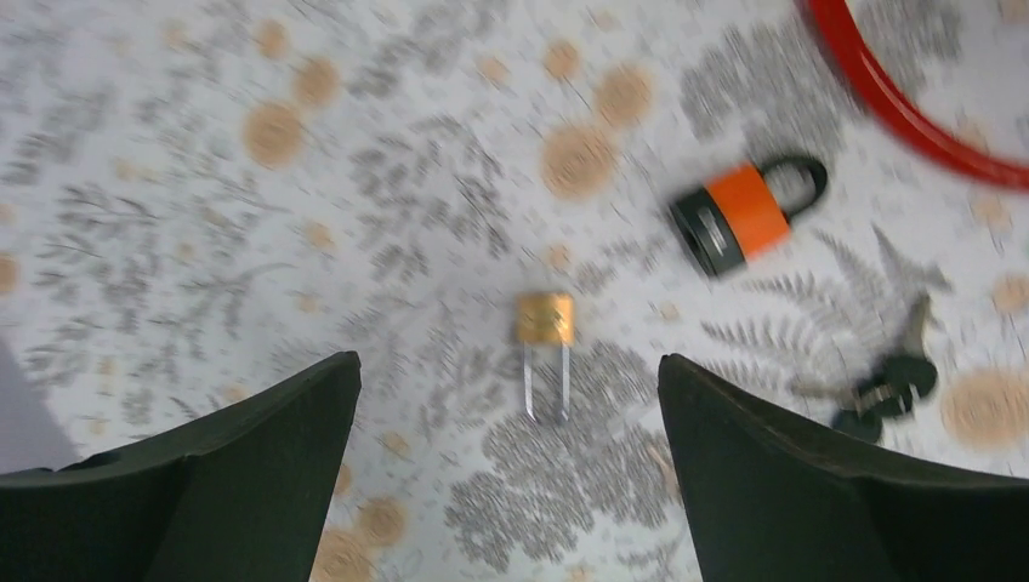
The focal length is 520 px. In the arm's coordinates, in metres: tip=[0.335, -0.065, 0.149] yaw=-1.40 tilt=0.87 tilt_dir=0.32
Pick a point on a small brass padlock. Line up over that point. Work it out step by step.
Small brass padlock: at (545, 319)
Going straight down, the gripper lands at: (553, 328)
Gap right in the picture: about -0.004 m
Gap up in the picture: about 0.005 m
Picture right, in the arm's axes = (cos(yaw), sin(yaw)) = (cos(-1.40), sin(-1.40)) = (0.170, -0.985)
Picture up, in the arm's axes = (-sin(yaw), cos(yaw)) = (0.985, 0.170)
Move = gap right * picture right + gap up * picture up = -0.004 * (0.170, -0.985) + 0.005 * (0.985, 0.170) = (0.004, 0.005) m
Goal = tip + move = (0.335, -0.065) + (0.004, 0.005) = (0.339, -0.060) m
Length of the move = sqrt(0.004^2 + 0.005^2) = 0.006 m
Lined up before the move (within 0.02 m)? 0.006 < 0.02, so yes
